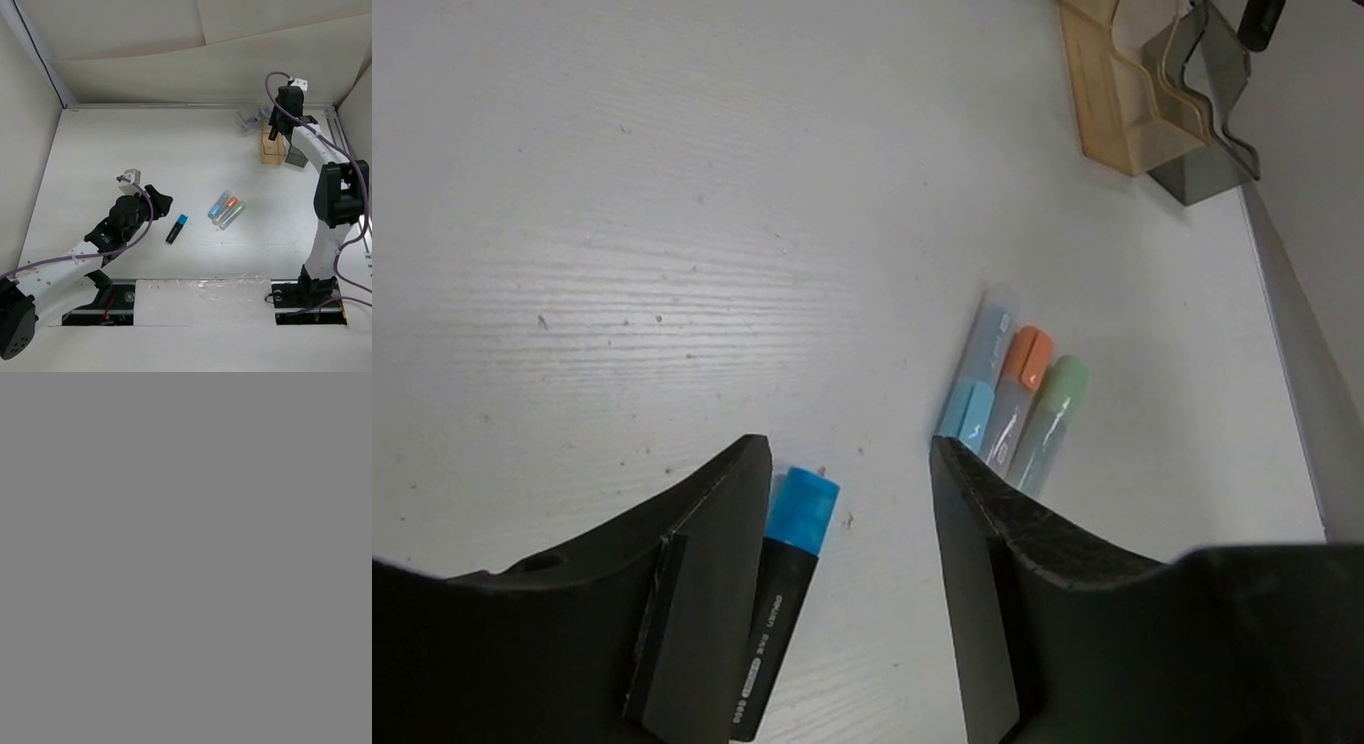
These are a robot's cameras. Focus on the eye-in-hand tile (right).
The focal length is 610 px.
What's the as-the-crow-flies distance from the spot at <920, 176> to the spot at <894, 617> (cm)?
It's about 24.6 cm.
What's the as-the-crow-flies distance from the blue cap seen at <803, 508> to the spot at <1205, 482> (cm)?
It's about 37.6 cm.
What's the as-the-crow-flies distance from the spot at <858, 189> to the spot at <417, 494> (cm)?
It's about 24.1 cm.
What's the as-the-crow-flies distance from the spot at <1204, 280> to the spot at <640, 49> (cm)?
It's about 50.4 cm.
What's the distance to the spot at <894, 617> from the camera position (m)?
Estimated at 0.286 m.
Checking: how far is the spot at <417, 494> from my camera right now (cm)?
Estimated at 19.2 cm.
